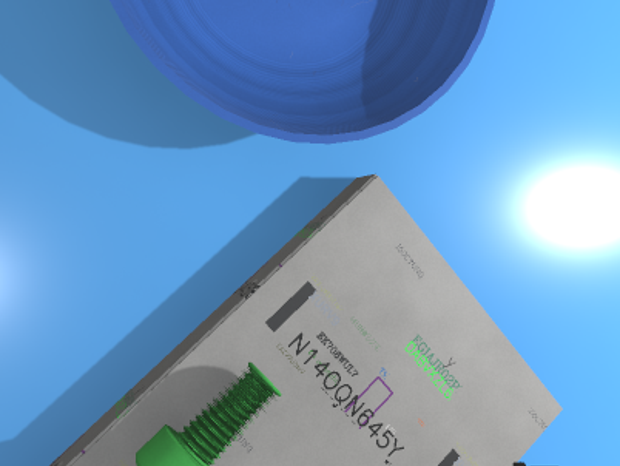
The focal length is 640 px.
Given the point at x=313, y=270 and the bolt located at x=202, y=442, return the one closer to the camera.
A. the bolt located at x=202, y=442
B. the point at x=313, y=270
A
Would you say the point at x=293, y=241 sits under 0.1 m away from the camera?
A. No
B. Yes
A
How far does the point at x=42, y=437 lie from the point of view of this shot?
A. 0.218 m
B. 0.102 m
A
